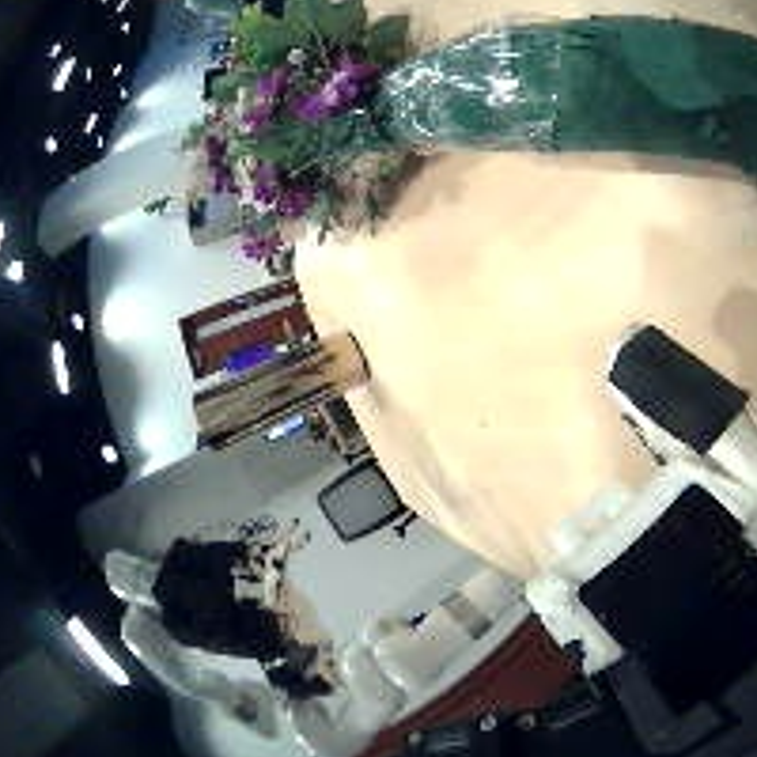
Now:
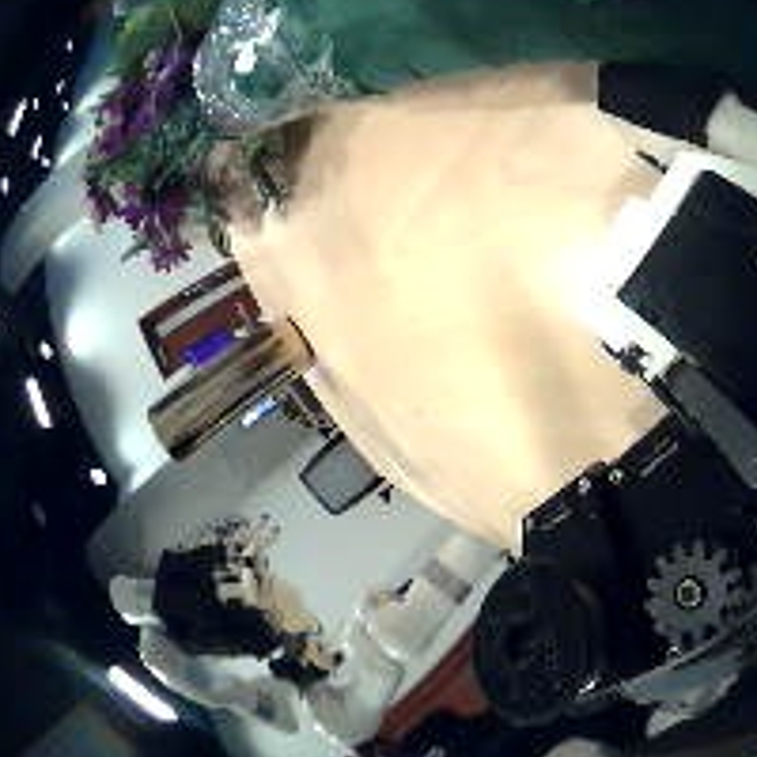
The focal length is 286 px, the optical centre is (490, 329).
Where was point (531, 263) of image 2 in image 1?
[625, 287]
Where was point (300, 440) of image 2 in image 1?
[323, 463]
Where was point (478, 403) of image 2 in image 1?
[551, 418]
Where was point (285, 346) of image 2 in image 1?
[336, 362]
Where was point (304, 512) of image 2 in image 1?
[317, 533]
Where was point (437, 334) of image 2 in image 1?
[522, 352]
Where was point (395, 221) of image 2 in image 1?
[500, 249]
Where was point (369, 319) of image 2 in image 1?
[448, 338]
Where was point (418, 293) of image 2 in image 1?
[511, 313]
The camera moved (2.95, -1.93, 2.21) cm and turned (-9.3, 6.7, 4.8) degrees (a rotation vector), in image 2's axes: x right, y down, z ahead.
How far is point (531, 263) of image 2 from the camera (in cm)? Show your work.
Same point in image 1: (625, 287)
Lens distortion: too large to triangulate
Depth ≈ 10.1 cm
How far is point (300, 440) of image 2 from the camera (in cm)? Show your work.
Same point in image 1: (323, 463)
Lens distortion: too large to triangulate
Depth ≈ 221.1 cm
